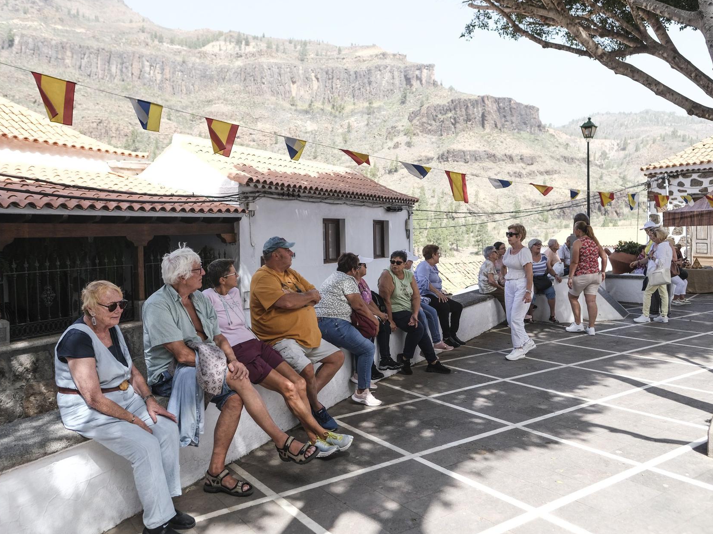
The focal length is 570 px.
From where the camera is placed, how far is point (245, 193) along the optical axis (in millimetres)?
12363

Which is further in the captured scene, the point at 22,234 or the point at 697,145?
the point at 697,145

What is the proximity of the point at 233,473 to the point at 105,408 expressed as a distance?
119 cm

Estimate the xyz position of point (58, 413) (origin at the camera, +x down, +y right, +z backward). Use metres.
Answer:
(0.89, -1.82, -3.47)

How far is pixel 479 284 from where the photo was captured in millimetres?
9959

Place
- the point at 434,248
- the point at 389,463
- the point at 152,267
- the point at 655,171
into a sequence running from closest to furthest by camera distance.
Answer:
the point at 389,463
the point at 434,248
the point at 152,267
the point at 655,171

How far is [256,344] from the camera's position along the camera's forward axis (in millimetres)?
4210

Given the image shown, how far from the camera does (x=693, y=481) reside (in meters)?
3.64

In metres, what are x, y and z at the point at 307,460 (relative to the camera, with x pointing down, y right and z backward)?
(1.34, -0.34, -3.96)

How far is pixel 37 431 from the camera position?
3123 millimetres

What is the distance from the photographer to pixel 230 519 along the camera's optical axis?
3260 mm

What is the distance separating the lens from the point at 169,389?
12.0 ft

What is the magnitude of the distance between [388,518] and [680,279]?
1119 centimetres

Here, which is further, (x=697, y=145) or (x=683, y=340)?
(x=697, y=145)

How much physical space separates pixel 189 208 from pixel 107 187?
6.08 ft

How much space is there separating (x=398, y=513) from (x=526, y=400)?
100 inches

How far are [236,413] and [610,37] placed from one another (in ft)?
23.0

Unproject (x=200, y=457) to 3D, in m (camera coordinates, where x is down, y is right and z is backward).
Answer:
(1.26, -1.03, -3.79)

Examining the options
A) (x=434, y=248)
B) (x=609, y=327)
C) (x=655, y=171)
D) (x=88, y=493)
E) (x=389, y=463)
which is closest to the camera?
(x=88, y=493)

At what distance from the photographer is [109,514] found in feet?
10.4

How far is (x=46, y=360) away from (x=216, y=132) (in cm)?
404

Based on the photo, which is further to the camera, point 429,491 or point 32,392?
point 32,392

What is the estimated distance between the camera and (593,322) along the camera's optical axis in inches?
339
